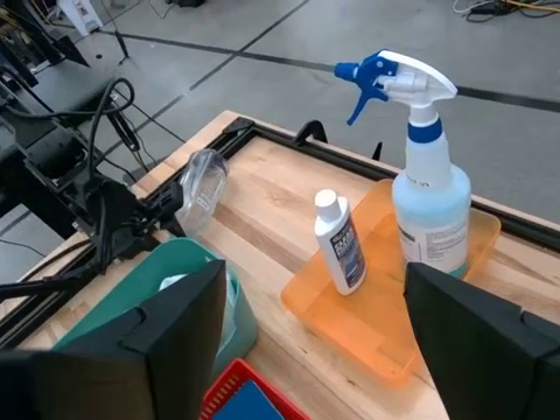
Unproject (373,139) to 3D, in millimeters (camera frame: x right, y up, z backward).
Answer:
(524, 394, -2114)

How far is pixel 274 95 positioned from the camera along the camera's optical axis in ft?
9.203

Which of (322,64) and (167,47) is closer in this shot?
(322,64)

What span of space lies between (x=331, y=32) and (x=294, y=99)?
38.07 inches

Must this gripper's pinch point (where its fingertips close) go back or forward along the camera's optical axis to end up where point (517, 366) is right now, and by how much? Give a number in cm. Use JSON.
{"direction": "back", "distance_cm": 4.7}

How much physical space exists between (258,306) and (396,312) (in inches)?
8.17

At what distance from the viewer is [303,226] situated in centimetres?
67.1

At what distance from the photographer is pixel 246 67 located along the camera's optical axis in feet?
10.774

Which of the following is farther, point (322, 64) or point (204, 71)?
point (204, 71)

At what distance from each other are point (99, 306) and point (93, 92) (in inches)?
29.73

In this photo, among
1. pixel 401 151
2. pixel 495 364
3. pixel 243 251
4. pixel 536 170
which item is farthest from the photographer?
pixel 401 151

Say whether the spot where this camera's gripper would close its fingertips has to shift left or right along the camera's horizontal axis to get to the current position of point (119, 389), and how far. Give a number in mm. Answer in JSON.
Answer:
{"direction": "left", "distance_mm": 33}

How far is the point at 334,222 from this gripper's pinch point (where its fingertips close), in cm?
34.9

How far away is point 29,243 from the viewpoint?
2525 mm

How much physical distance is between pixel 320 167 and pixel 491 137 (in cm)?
147.5

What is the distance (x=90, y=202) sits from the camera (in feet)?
1.669

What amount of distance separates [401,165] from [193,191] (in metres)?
1.449

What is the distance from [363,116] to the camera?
229.3 centimetres

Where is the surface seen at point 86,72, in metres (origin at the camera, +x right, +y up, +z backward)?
(-0.605, 0.430, -1.184)

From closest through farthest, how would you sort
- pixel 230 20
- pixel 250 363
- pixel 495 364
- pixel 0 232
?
1. pixel 495 364
2. pixel 250 363
3. pixel 0 232
4. pixel 230 20

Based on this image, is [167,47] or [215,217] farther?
[167,47]

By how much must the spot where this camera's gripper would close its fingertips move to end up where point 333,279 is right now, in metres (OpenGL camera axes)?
(0.064, -0.079, -0.426)

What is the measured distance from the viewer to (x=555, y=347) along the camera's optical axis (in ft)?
0.195

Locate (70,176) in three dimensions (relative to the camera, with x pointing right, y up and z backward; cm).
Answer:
(-29.3, 4.7, -52.9)

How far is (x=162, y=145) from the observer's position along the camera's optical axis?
2842 mm

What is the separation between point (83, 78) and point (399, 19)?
263.2cm

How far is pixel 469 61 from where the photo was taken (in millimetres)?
2329
